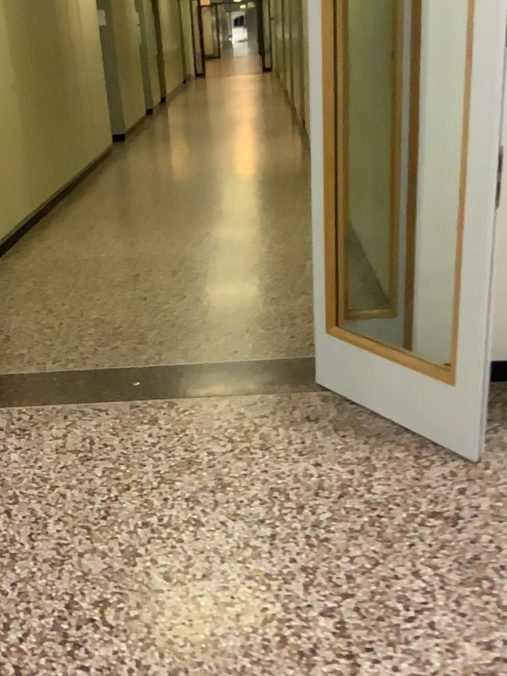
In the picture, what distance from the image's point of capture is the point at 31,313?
15.9ft

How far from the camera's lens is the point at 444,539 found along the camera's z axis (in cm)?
256

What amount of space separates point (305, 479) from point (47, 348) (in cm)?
190

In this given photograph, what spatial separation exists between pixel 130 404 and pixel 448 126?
1709 millimetres

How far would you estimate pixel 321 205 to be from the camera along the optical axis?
3.49 m

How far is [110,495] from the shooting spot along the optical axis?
9.51 feet

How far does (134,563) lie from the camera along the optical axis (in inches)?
99.2

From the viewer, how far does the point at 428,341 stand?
349cm

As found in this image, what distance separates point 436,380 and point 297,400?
73 cm

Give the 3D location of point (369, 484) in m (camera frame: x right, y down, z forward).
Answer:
(0.40, 0.50, 2.90)

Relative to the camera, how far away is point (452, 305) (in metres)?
2.84

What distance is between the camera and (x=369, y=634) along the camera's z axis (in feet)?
7.13

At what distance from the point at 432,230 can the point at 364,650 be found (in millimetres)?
1876

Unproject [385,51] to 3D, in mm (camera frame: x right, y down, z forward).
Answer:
(510, -1118, 3361)

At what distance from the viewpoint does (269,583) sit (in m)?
2.41

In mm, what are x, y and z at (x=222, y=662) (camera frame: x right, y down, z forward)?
(-79, 826, 2101)
